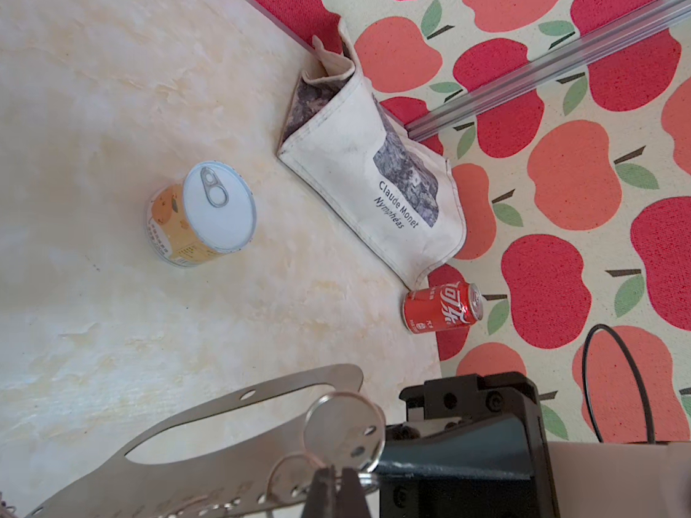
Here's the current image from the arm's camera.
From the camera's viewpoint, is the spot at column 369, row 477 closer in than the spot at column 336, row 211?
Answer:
Yep
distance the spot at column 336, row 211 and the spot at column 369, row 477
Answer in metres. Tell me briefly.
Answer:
About 0.474 meters, straight-line.
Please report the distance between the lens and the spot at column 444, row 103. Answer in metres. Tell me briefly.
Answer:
About 0.864 meters.
